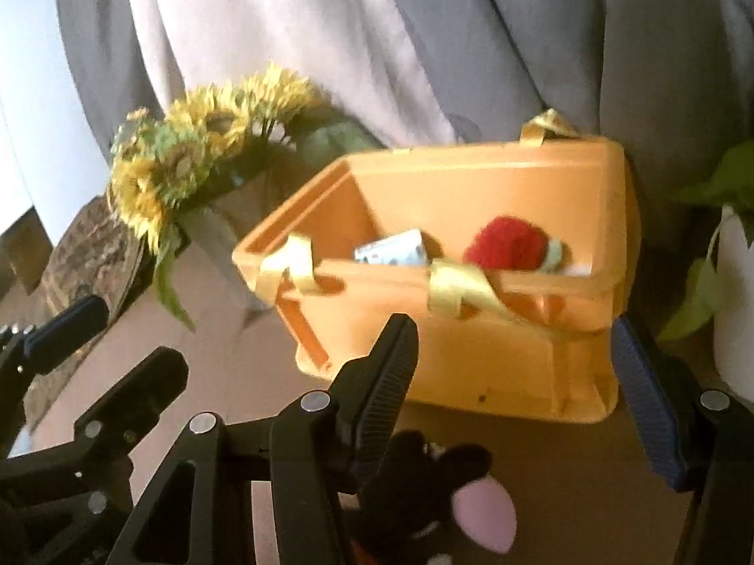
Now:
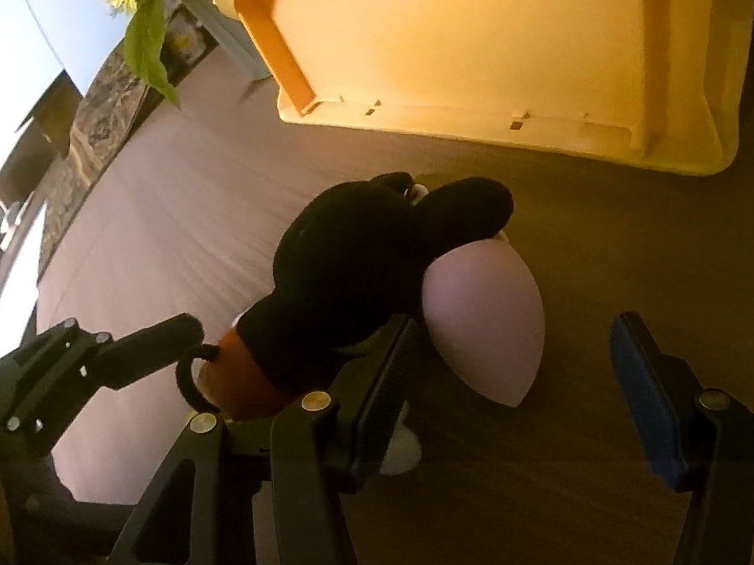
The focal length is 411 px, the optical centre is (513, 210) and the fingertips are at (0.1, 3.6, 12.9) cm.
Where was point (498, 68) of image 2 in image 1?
[469, 370]
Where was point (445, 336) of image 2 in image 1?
[467, 530]
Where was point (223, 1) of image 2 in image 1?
[263, 294]
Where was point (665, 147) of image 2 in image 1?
[571, 407]
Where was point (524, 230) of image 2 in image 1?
[497, 468]
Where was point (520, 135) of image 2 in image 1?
[484, 406]
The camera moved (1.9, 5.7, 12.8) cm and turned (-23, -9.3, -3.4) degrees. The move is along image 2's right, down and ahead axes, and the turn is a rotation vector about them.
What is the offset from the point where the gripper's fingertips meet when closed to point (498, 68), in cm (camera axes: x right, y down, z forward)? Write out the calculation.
Same point in image 1: (469, 370)
Lens distortion: too large to triangulate
Depth by eye ≈ 17.2 cm
Right of the camera ≈ -0.7 cm
Down from the camera ≈ -6.2 cm
Offset = (right, down, depth) - fingertips = (-0.7, -6.2, 17.2) - (0.1, 3.6, 12.9) = (-0.8, -9.8, 4.3) cm
Between the fingers? no
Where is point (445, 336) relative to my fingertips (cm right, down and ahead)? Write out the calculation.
Same point in image 1: (467, 530)
Lens distortion: too large to triangulate
Depth by eye ≈ 11.9 cm
Right of the camera ≈ -2.0 cm
Down from the camera ≈ 3.8 cm
Offset = (right, down, depth) - fingertips = (-2.0, 3.8, 11.9) - (0.1, 3.6, 12.9) = (-2.1, 0.2, -1.0) cm
Between the fingers? maybe
